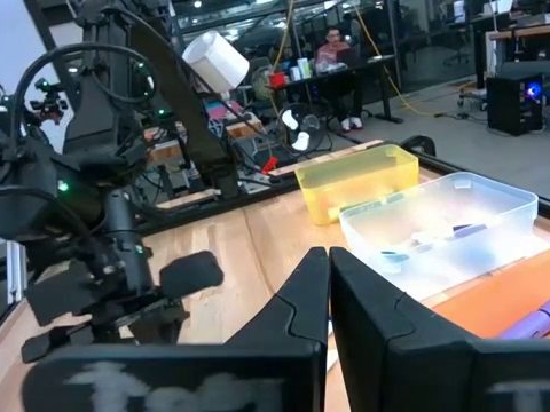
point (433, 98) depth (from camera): 468.3 cm
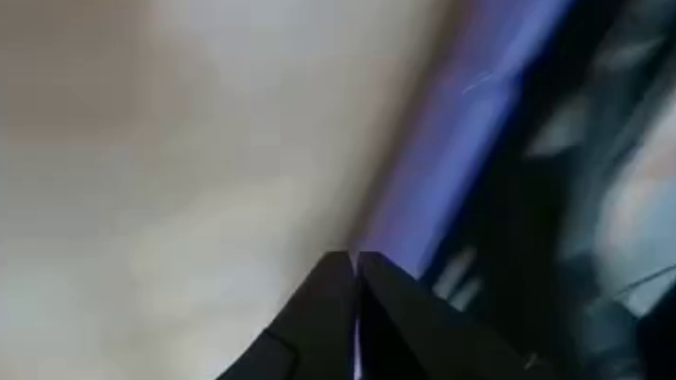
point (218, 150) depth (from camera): 12.0 cm
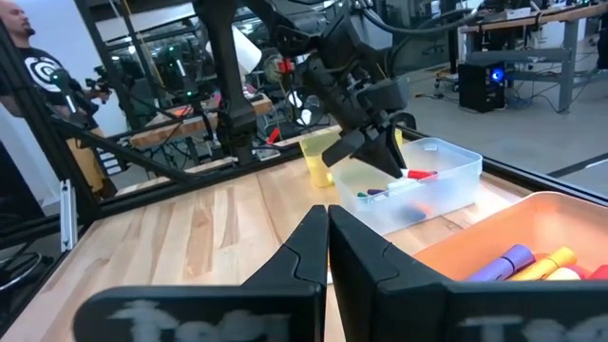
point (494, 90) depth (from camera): 306.4 cm
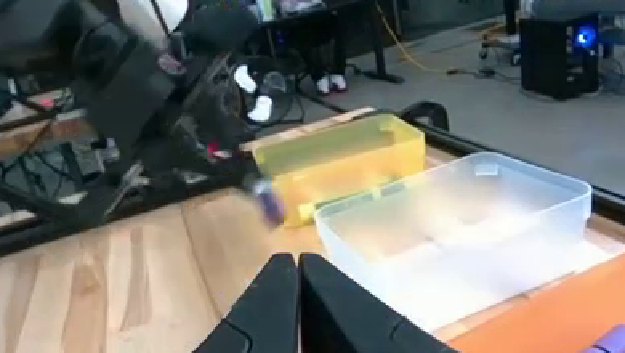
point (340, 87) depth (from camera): 449.2 cm
